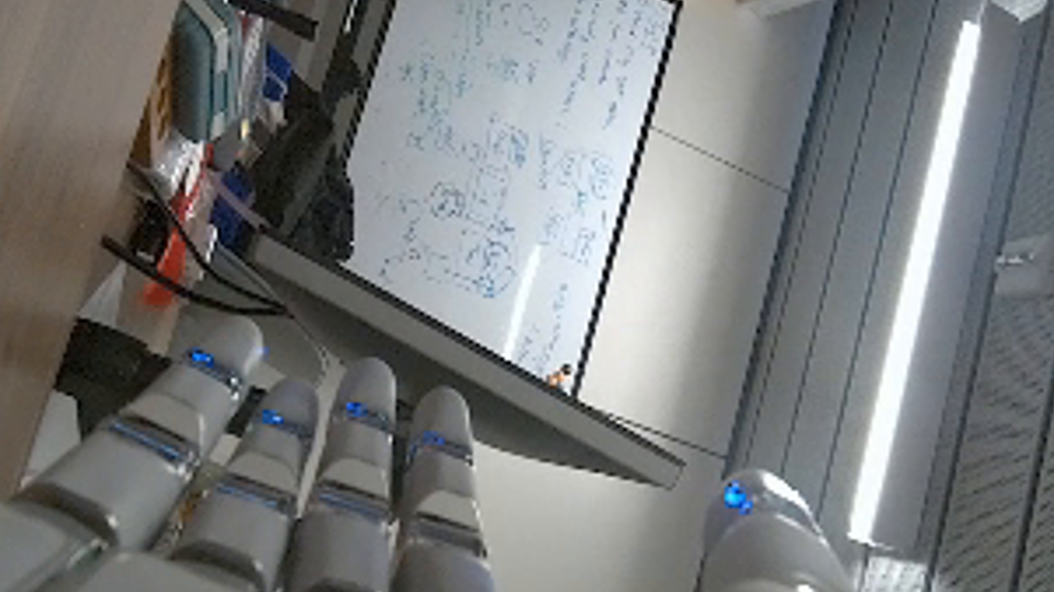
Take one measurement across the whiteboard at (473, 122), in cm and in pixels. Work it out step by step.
Actual size ≈ 76.5 cm
Opposite edges: (369, 95), (636, 166)
Size in pixels = √((636 − 369)² + (166 − 95)²) = 276 px
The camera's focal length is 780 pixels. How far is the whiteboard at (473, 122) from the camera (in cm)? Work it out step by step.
Distance = focal length × actual size / size in pixels = 780 × 76.5 / 276 = 216.2 cm
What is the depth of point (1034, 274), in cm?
168.0
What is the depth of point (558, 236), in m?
2.154
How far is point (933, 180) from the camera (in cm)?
183.5
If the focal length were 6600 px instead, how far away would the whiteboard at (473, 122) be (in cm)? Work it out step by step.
Distance = focal length × actual size / size in pixels = 6600 × 76.5 / 276 = 1829.3 cm
